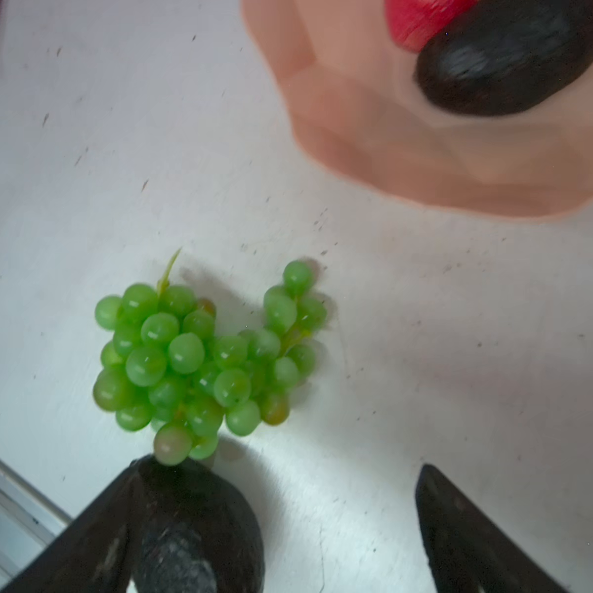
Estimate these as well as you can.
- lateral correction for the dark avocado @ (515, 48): 12.0 cm right.
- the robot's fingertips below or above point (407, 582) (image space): Above.
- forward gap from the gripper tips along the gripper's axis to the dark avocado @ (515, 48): 13.2 cm.
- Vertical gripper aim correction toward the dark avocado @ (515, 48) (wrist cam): Up.
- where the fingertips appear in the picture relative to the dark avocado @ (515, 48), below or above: Below.
